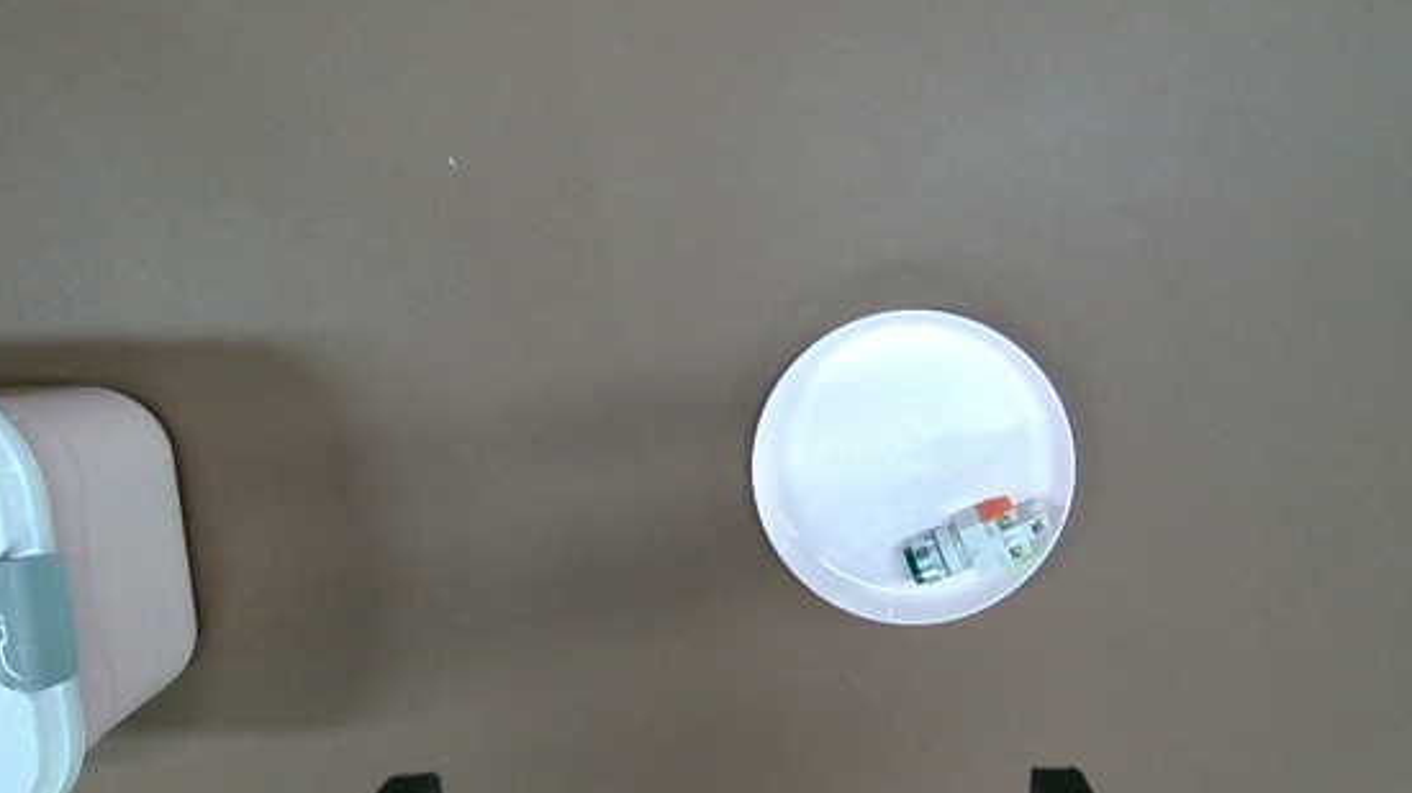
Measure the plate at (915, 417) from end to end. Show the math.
Actual span ≈ 18.5 cm
Edges: (753, 467), (1074, 467)
Span in pixels = 1074 − 753 = 321 px
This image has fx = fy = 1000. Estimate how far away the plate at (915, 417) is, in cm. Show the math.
Depth = focal length × actual span ÷ span in pixels = 1000 × 18.5 ÷ 321 = 57.6 cm
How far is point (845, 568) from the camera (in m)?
0.596
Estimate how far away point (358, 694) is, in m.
0.635
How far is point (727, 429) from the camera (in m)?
0.591
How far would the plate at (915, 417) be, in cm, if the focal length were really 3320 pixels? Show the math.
Depth = focal length × actual span ÷ span in pixels = 3320 × 18.5 ÷ 321 = 191.3 cm
